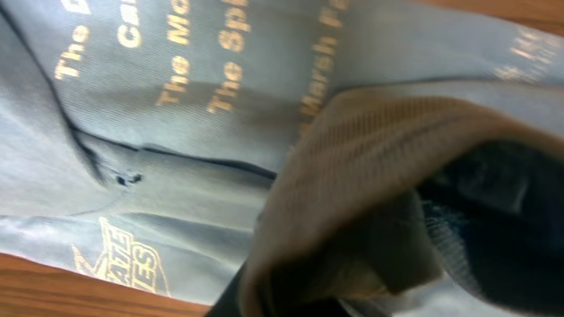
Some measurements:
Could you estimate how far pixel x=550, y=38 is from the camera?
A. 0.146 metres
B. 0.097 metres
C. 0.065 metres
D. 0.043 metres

B.

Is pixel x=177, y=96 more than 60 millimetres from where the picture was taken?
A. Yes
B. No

A.

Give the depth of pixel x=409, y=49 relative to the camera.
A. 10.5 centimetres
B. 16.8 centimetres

A.

